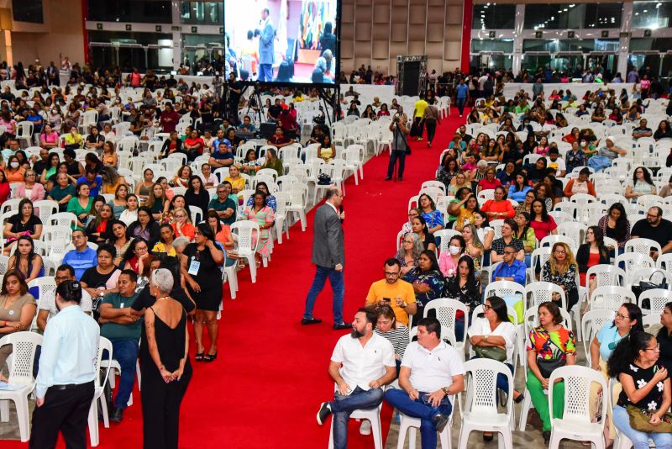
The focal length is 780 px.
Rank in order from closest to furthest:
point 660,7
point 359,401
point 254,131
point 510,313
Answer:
point 359,401, point 510,313, point 254,131, point 660,7

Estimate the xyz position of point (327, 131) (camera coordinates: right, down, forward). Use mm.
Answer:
(-161, -1696, 14328)

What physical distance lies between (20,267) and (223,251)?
1.87 metres

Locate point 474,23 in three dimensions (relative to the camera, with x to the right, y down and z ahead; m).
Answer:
(5.39, -7.85, 30.59)

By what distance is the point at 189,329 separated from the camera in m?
7.68

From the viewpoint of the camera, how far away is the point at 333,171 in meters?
12.7

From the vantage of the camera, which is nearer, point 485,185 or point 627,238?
point 627,238

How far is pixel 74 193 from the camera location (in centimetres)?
1031

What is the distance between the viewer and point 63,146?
47.8 feet

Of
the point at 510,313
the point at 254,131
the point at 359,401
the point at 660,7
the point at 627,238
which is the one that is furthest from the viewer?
the point at 660,7

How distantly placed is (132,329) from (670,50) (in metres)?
28.1

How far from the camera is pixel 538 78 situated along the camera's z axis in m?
24.0

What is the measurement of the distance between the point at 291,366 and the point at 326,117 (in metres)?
13.4

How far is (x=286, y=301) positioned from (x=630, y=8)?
2559cm

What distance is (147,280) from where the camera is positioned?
6.40 m

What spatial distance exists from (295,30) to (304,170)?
4.91 m

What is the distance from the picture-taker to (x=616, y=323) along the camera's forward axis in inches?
221

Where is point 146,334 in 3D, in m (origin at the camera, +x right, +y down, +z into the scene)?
(-1.16, 0.67, 4.82)

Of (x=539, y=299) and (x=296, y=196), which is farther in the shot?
(x=296, y=196)

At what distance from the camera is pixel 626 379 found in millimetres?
5141

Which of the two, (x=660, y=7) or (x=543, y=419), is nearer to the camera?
(x=543, y=419)

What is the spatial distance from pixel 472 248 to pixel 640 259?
1.71 metres

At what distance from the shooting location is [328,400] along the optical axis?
6.20 m
